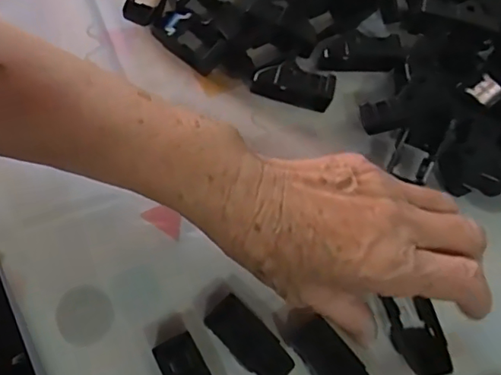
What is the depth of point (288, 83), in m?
0.322
